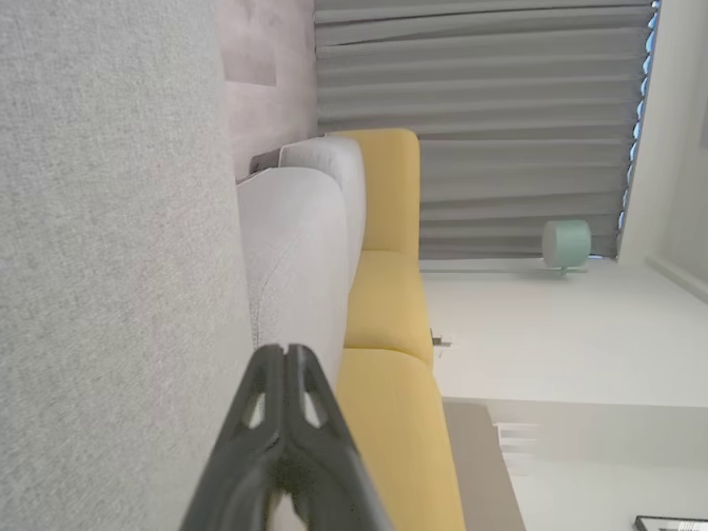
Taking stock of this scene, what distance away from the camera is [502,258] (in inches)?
154.57

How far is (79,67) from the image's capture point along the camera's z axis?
0.183 meters

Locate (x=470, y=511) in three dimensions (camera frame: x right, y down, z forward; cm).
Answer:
(33.8, 71.4, 147.5)

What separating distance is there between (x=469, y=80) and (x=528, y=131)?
0.512 m

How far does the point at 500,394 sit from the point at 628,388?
511 mm

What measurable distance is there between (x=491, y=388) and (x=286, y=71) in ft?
5.533

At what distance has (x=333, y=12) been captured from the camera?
3459 mm

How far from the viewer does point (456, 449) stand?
1.771 meters

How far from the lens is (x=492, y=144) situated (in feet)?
12.098

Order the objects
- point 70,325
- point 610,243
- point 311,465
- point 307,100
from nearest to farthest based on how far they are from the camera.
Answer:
point 311,465, point 70,325, point 307,100, point 610,243

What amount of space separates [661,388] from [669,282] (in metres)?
1.483

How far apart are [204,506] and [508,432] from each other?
7.216ft

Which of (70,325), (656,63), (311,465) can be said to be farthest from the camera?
(656,63)

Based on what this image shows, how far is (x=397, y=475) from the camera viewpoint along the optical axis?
115.5cm

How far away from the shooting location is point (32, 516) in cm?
14.0

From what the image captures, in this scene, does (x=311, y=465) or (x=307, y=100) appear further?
(x=307, y=100)

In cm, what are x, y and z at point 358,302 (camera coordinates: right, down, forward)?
(1.6, 15.6, 214.5)

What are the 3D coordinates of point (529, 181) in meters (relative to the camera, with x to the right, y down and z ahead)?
(1.171, -0.555, 3.755)

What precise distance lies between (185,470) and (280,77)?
2.334 m

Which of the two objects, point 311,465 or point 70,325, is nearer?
point 311,465

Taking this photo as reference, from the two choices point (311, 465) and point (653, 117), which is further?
point (653, 117)

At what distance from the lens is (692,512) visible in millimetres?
1859

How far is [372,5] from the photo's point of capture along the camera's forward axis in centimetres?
344.8
